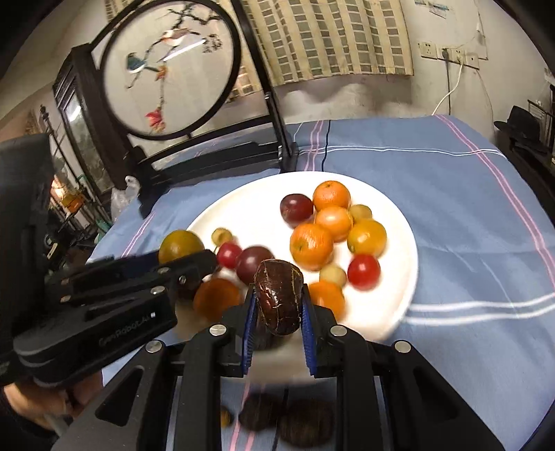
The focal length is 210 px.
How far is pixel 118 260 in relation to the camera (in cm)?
12.7

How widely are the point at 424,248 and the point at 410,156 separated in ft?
0.674

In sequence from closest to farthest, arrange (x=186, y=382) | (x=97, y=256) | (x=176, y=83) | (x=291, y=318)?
1. (x=186, y=382)
2. (x=291, y=318)
3. (x=176, y=83)
4. (x=97, y=256)

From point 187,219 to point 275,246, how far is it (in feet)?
0.627

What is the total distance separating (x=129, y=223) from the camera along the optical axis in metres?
0.413

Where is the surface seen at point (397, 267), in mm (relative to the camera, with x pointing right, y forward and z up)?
(104, 166, -28)

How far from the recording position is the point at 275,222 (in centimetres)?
26.9

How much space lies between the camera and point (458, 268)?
0.507ft

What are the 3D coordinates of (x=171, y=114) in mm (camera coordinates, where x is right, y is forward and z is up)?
(-197, 312, 225)

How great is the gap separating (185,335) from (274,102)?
32.5 centimetres

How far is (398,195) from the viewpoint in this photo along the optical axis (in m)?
0.248

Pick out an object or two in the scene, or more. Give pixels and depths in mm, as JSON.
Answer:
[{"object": "dark brown fruit", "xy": [278, 300], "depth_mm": 102}]

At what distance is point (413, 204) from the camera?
23.1 centimetres

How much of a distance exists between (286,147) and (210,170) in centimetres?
16.2

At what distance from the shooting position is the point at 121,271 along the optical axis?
125 mm

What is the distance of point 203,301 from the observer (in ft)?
0.559

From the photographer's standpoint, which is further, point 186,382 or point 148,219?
point 148,219

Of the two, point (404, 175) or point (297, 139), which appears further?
point (297, 139)
